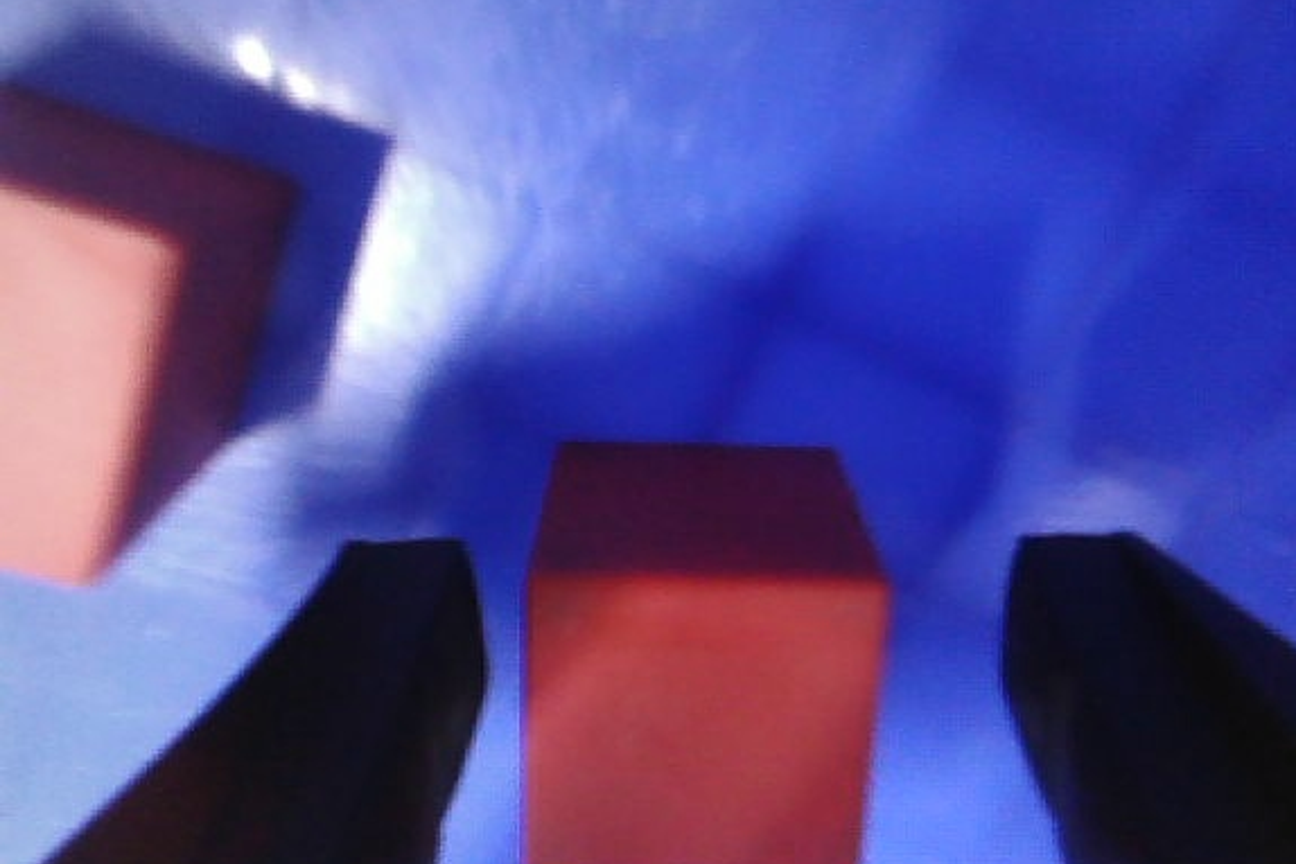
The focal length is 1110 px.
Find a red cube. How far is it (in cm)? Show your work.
Location: (710, 587)
Opposite edges: (527, 660), (881, 660)
Span in the image = 881 - 527 = 354 px
Physical span ≈ 3.2 cm
Distance from the camera = focal length · physical span / span in the image = 1110 · 3.2 / 354 = 10.0 cm
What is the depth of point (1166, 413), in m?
0.130
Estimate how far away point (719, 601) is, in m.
0.100
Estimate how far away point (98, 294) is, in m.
0.090
